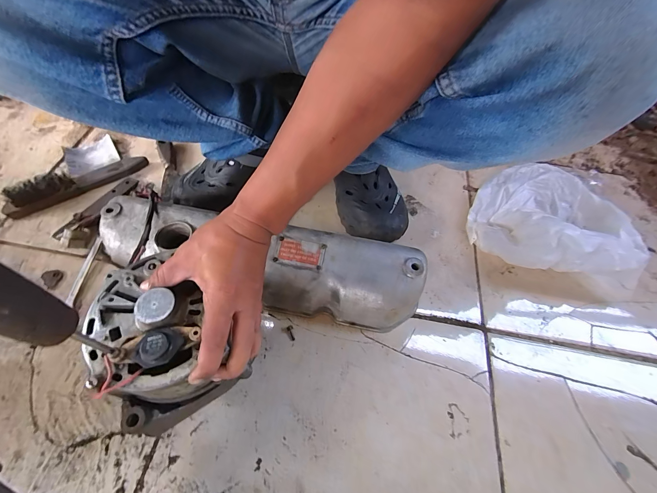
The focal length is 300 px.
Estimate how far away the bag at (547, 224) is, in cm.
50.1
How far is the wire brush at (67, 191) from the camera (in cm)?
53.7
